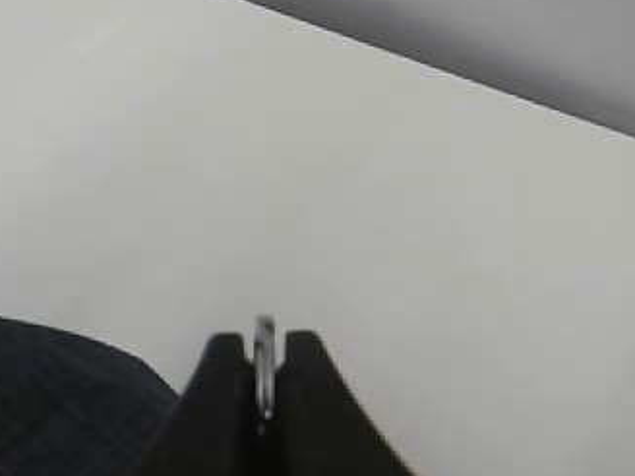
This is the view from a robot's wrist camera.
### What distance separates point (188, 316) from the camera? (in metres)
Point (188, 316) sits about 0.366 m away.

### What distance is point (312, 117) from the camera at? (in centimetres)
40.8 cm from the camera.

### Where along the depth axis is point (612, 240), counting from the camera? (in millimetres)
It's about 368 mm away.

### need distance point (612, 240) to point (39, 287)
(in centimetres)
22.4 cm or so.

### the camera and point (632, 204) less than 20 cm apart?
nope

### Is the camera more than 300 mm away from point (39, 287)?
yep

